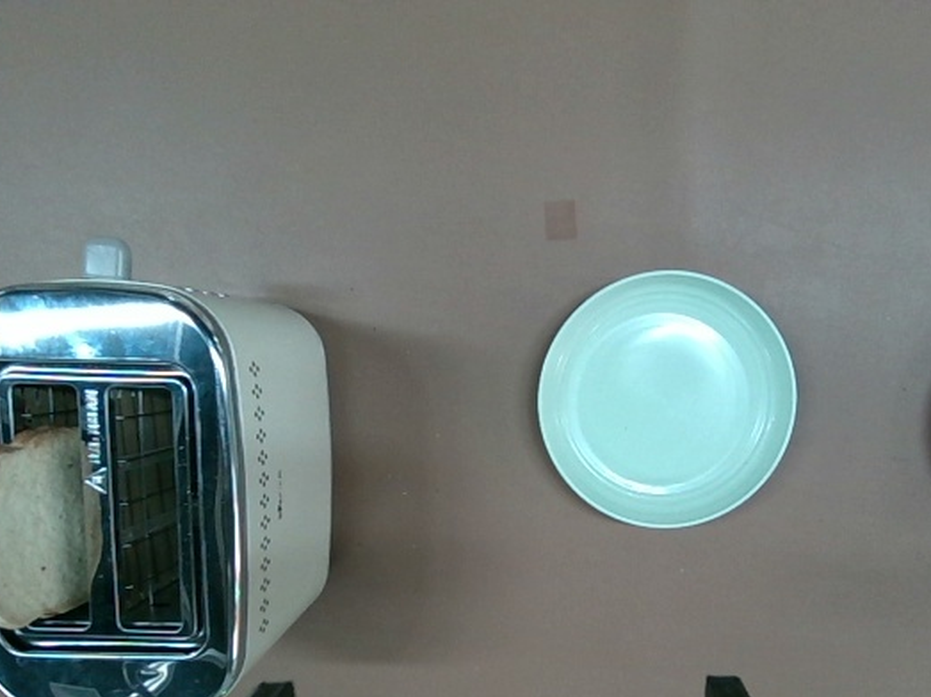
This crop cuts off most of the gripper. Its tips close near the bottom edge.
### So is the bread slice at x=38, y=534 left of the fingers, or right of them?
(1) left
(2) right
1

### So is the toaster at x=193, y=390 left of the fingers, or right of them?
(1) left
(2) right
1

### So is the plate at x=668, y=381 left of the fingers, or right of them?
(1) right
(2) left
1

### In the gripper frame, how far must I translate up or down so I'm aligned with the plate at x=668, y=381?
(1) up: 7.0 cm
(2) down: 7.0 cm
1

